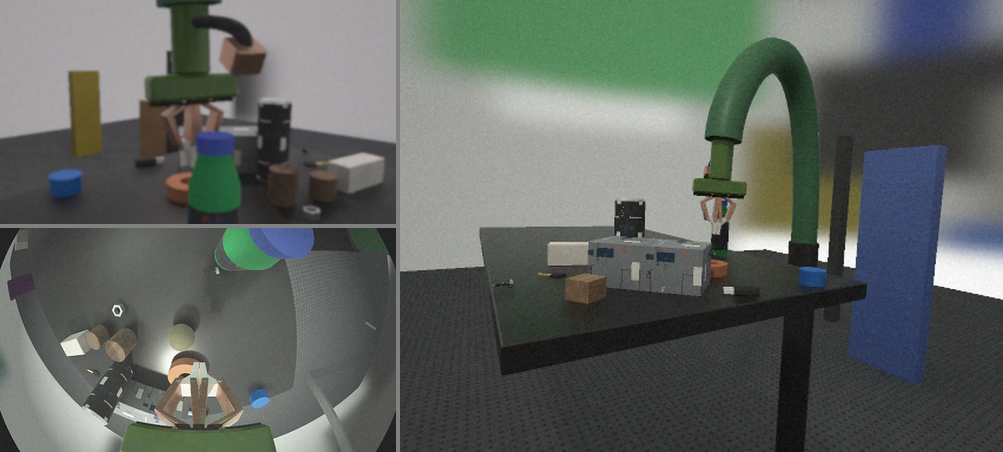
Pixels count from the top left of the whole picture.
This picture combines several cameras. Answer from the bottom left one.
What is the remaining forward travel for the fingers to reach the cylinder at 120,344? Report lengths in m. 0.027 m
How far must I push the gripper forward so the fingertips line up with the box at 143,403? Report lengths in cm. 1.6 cm
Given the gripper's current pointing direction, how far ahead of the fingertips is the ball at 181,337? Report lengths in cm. 3.1 cm
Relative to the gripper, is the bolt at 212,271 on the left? No
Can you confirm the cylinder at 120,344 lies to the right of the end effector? No
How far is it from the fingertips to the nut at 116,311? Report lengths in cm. 16.5 cm
